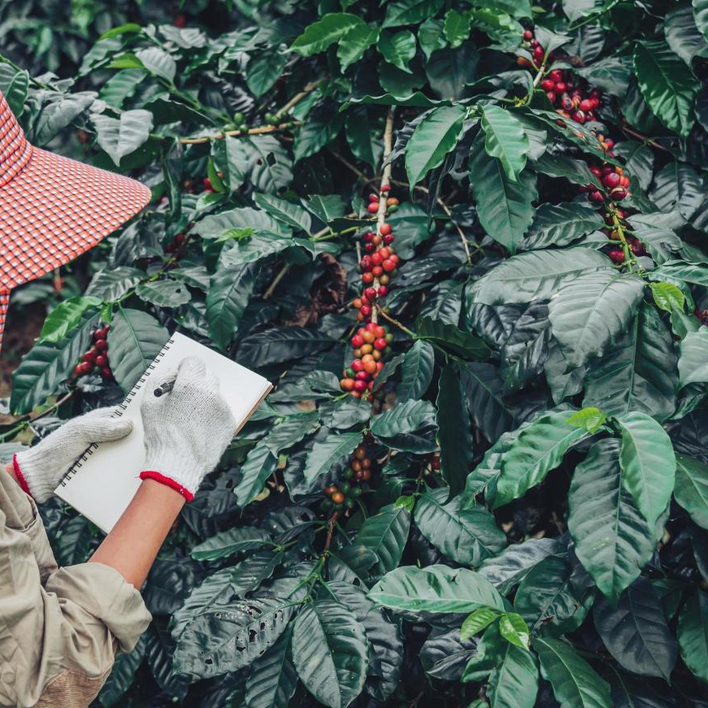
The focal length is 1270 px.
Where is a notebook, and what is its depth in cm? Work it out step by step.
Position in the image: (127, 456)
Edge pixels: (71, 506), (232, 360)
Size in the image = √((232 − 71)² + (506 − 360)²) = 217 px
Real size ≈ 23.3 cm
Depth = focal length × real size ÷ size in the image = 1270 × 23.3 ÷ 217 = 136.4 cm
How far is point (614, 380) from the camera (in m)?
1.187
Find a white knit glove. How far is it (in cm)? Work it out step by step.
Position in the image: (185, 427)
Edge pixels: (176, 490), (194, 357)
Size in the image = √((194 − 176)² + (490 − 357)²) = 134 px
Real size ≈ 14.0 cm
Depth = focal length × real size ÷ size in the image = 1270 × 14.0 ÷ 134 = 132.7 cm
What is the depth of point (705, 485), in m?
1.120
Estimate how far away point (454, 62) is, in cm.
145.2
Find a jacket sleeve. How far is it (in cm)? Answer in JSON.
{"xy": [3, 618], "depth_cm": 109.7}
